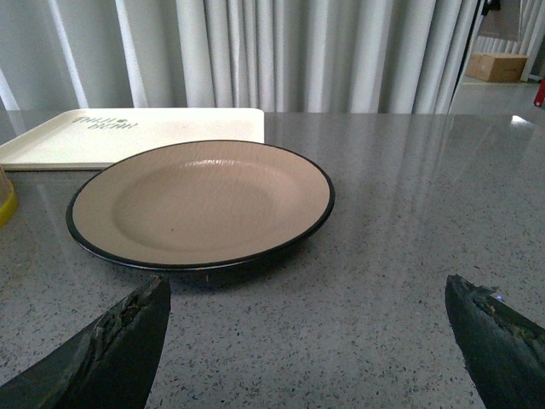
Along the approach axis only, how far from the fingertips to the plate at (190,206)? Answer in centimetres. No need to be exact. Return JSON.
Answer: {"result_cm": 21}
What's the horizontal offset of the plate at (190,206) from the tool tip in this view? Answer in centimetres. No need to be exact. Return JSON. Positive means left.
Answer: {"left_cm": 9}
